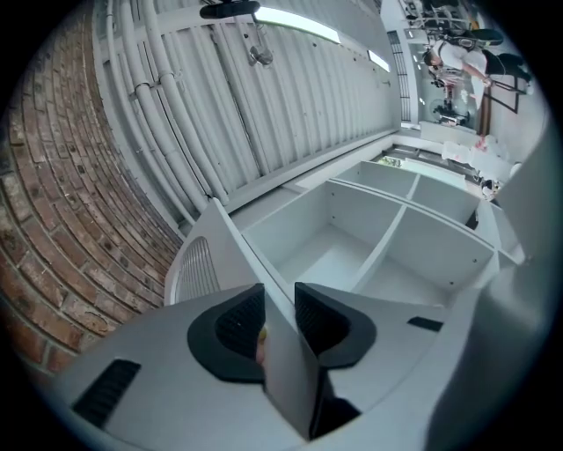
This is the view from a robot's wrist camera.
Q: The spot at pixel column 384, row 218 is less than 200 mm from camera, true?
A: No
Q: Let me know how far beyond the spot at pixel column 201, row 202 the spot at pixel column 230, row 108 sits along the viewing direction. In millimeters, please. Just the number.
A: 149
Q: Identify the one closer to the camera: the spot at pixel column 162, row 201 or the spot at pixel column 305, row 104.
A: spot at pixel column 162, row 201
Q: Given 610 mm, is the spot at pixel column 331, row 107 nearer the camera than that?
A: No
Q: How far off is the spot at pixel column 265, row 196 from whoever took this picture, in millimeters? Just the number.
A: 1346
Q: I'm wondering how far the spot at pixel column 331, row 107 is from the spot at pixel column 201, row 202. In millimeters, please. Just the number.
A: 2136
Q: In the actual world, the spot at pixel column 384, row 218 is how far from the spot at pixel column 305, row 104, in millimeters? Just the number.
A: 1735
